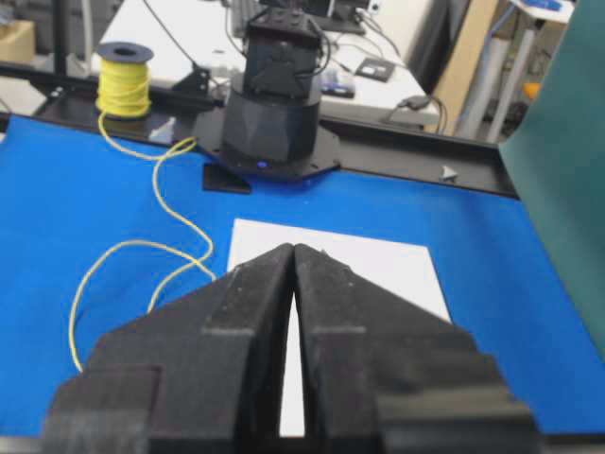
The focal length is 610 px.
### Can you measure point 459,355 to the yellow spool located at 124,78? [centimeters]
Around 81.9 cm.

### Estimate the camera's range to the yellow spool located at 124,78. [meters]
Around 0.821 m.

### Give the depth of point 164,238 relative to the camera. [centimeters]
Around 63.3 cm.

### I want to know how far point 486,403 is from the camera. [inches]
Around 2.7 in.

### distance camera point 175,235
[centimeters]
Around 64.2 cm.

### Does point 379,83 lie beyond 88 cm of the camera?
Yes.

